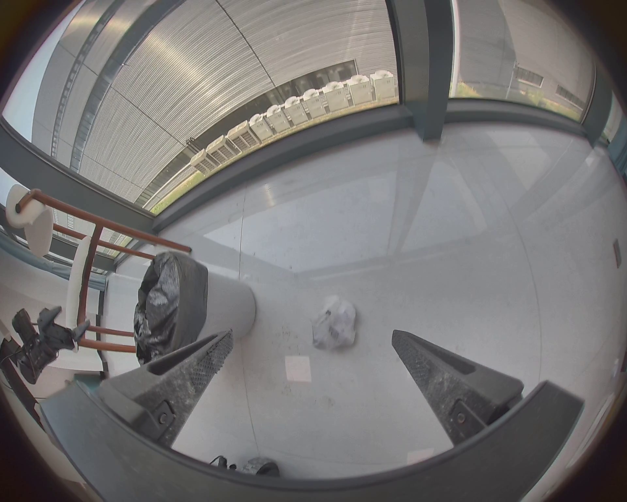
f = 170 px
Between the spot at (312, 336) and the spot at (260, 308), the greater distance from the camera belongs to the spot at (260, 308).
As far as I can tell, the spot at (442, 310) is 289 mm from the camera.
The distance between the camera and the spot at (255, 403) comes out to 363 mm.
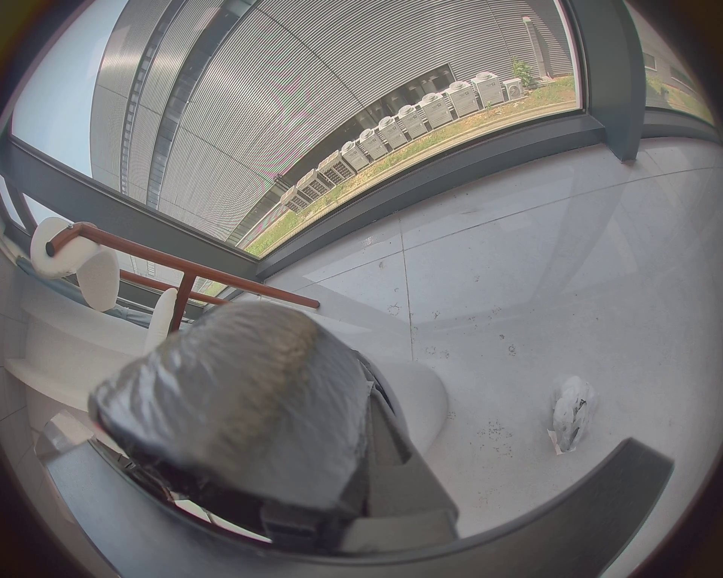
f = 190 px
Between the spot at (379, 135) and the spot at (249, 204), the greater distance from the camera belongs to the spot at (249, 204).
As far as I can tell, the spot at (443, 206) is 461 mm from the camera.
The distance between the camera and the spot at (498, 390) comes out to 275 mm.
